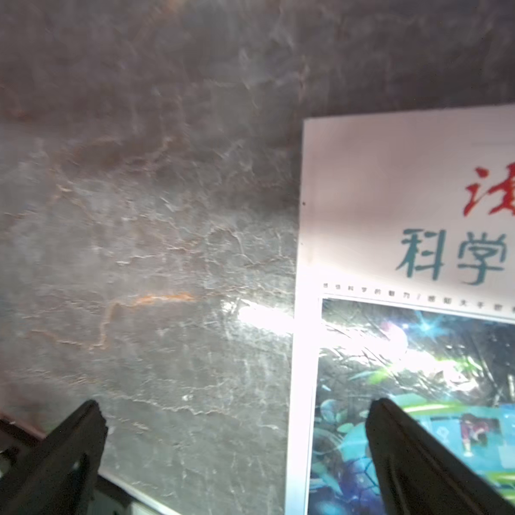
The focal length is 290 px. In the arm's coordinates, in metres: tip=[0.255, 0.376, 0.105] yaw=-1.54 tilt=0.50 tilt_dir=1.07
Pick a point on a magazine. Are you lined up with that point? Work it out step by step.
Magazine: at (450, 223)
Where the gripper would land: (296, 316)
Error right in the picture ≈ 0.067 m
Error up in the picture ≈ 0.056 m
Picture right, in the arm's axes = (cos(yaw), sin(yaw)) = (cos(-1.54), sin(-1.54)) = (0.031, -1.000)
Picture up, in the arm's axes = (-sin(yaw), cos(yaw)) = (1.000, 0.031)
Move = error right · picture right + error up · picture up = 0.067 · (0.031, -1.000) + 0.056 · (1.000, 0.031) = (0.058, -0.065) m
Target = tip + move = (0.255, 0.376) + (0.058, -0.065) = (0.313, 0.311) m
Length of the move = √(0.058² + (-0.065)²) = 0.087 m
Lined up (within 0.02 m)? 0.087 ≥ 0.02, so no
